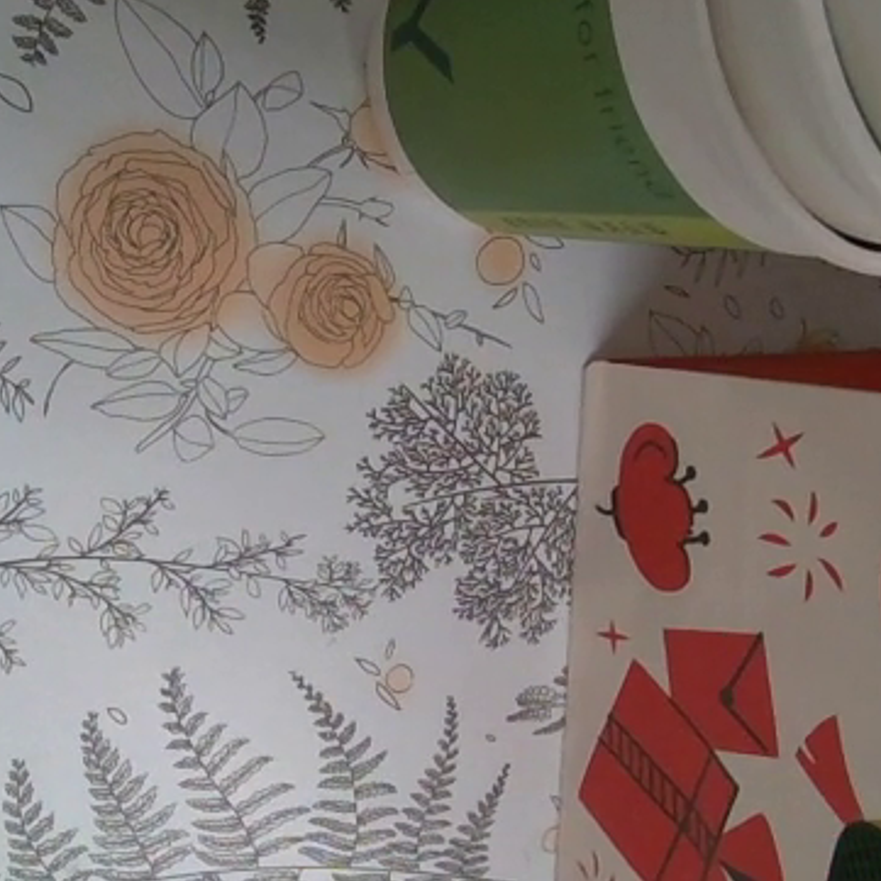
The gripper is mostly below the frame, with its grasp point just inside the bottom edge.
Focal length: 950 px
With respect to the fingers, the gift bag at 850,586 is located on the right.
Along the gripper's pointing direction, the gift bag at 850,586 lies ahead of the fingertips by 7.6 centimeters.
